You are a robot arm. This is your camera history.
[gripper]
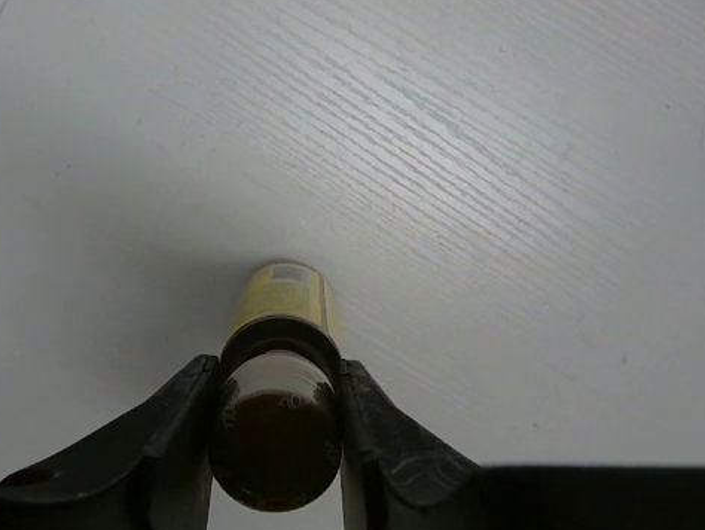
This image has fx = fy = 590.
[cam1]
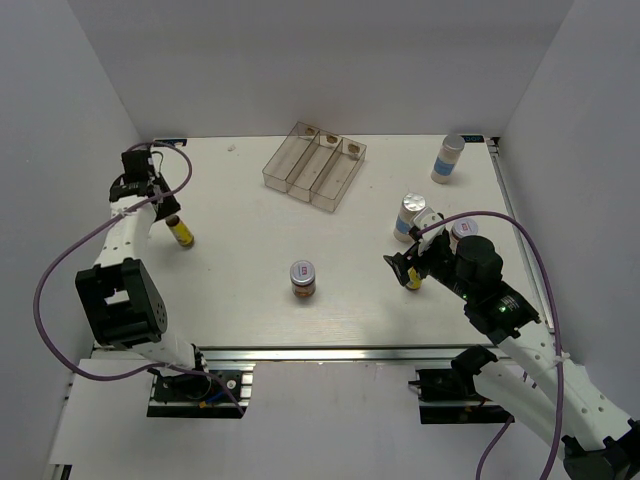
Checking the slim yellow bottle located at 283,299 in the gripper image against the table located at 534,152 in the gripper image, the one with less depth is the slim yellow bottle.
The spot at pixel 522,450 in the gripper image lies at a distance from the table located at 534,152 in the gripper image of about 14.4 cm.
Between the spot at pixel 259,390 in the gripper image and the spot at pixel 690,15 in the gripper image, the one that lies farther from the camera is the spot at pixel 690,15 in the gripper image.
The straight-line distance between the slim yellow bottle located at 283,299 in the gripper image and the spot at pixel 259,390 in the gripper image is 6.8 cm.
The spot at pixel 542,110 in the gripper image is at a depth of 27.1 cm.
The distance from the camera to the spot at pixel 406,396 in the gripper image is 28.3 cm.
